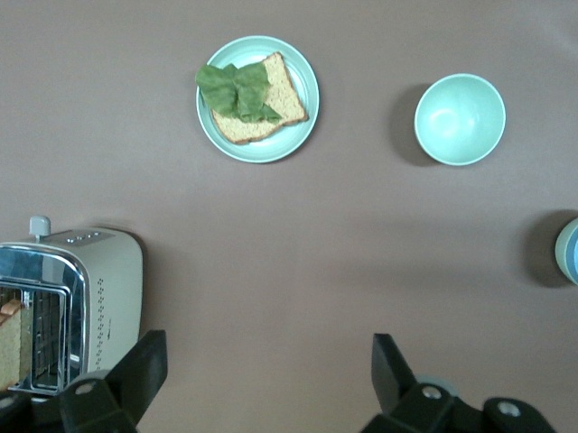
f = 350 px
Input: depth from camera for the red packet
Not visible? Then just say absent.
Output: absent
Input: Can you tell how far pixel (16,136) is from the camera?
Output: 612 millimetres
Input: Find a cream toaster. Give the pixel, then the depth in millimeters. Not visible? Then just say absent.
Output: (76,306), 456 millimetres
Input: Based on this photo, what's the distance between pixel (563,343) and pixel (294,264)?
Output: 489 millimetres
